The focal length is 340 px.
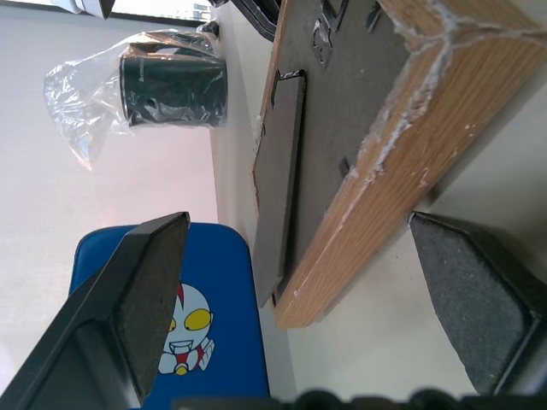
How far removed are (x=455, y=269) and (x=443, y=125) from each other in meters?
0.03

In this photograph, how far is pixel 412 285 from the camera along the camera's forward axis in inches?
3.90

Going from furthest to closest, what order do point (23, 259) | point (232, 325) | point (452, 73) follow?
point (23, 259), point (232, 325), point (452, 73)

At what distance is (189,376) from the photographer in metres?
0.27

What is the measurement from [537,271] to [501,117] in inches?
1.32

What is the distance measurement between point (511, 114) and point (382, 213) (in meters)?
0.04

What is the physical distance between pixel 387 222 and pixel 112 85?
0.43 m

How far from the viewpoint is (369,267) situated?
124mm

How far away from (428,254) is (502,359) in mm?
28

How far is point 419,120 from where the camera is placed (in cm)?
6.7

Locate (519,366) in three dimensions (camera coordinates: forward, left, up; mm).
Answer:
(62, -46, -30)

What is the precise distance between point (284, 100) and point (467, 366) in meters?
0.11

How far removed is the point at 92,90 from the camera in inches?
17.80

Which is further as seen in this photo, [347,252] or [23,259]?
[23,259]

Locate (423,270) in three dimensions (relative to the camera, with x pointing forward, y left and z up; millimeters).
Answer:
(88, -39, -17)

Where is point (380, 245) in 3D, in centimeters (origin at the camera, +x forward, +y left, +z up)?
(11.1, -3.6, -1.3)

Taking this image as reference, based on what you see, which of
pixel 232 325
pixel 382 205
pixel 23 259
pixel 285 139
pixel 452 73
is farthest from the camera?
pixel 23 259

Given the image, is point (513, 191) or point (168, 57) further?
point (168, 57)

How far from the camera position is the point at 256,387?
0.894 feet

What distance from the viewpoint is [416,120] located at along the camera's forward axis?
0.07 m

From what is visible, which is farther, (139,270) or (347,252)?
(347,252)

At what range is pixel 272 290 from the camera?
5.94 inches

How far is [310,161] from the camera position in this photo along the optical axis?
11.8 centimetres
